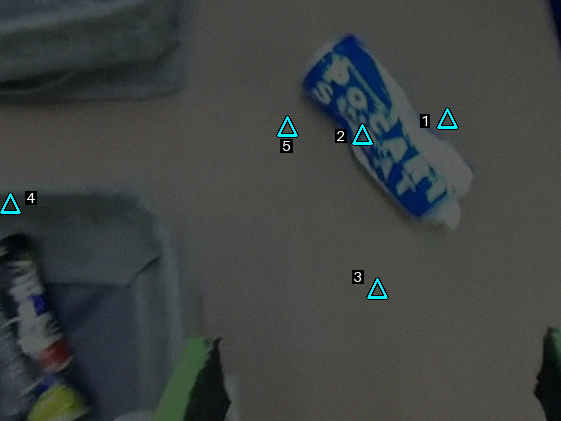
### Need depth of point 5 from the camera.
0.406m

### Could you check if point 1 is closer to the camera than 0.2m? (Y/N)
N

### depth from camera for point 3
0.387m

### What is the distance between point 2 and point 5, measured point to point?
0.056m

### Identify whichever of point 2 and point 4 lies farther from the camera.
Point 2

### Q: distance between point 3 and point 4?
0.233m

